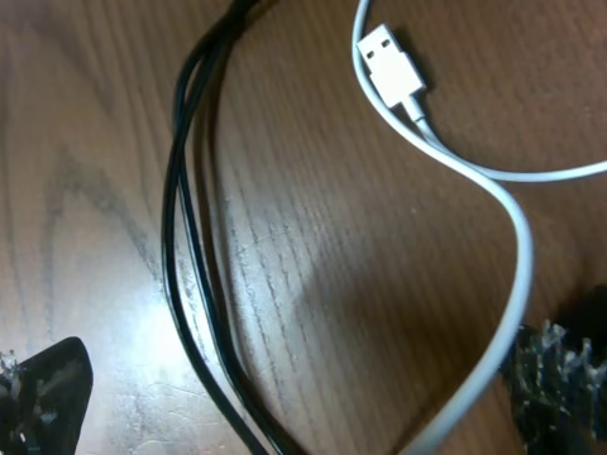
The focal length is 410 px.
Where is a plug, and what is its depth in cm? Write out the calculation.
Position in the image: (396, 80)
Opposite edges: (369, 35), (408, 98)
Span in pixels = √((408 - 369)² + (98 - 35)²) = 74 px
Physical span ≈ 2.6 cm
Distance from the camera = focal length · physical span / span in pixels = 410 · 2.6 / 74 = 14.4 cm
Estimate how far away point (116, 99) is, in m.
0.179
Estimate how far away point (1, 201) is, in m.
0.198
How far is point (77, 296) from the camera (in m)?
0.183
